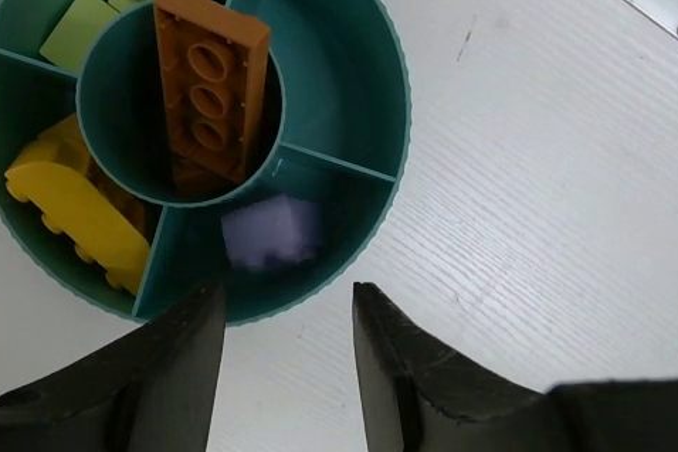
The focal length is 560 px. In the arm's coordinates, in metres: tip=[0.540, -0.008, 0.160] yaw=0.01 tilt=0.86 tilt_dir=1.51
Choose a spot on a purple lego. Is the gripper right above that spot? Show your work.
Purple lego: pixel (275, 233)
Going straight down, the gripper lands at: (277, 267)
Error right in the picture ≈ 0.000 m
Error up in the picture ≈ 0.014 m
Picture right, in the arm's axes = (cos(yaw), sin(yaw)) = (cos(0.01), sin(0.01)) = (1.000, 0.010)
Picture up, in the arm's axes = (-sin(yaw), cos(yaw)) = (-0.010, 1.000)
Move = error right × picture right + error up × picture up = 0.000 × (1.000, 0.010) + 0.014 × (-0.010, 1.000) = (0.000, 0.014) m
New position = tip + move = (0.540, -0.008) + (0.000, 0.014) = (0.540, 0.006) m
Distance to move = √(0.000² + 0.014²) = 0.014 m
Lined up (within 0.02 m)? 0.014 < 0.02, so yes
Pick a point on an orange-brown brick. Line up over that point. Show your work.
Orange-brown brick: pixel (212, 47)
Going straight down, the gripper lands at: (277, 267)
Error right in the picture ≈ -0.019 m
Error up in the picture ≈ 0.068 m
Picture right, in the arm's axes = (cos(yaw), sin(yaw)) = (cos(0.01), sin(0.01)) = (1.000, 0.010)
Picture up, in the arm's axes = (-sin(yaw), cos(yaw)) = (-0.010, 1.000)
Move = error right × picture right + error up × picture up = -0.019 × (1.000, 0.010) + 0.068 × (-0.010, 1.000) = (-0.020, 0.068) m
New position = tip + move = (0.540, -0.008) + (-0.020, 0.068) = (0.520, 0.060) m
Distance to move = √((-0.020)² + 0.068²) = 0.071 m
Lined up before the move (within 0.02 m)? 0.071 ≥ 0.02, so no
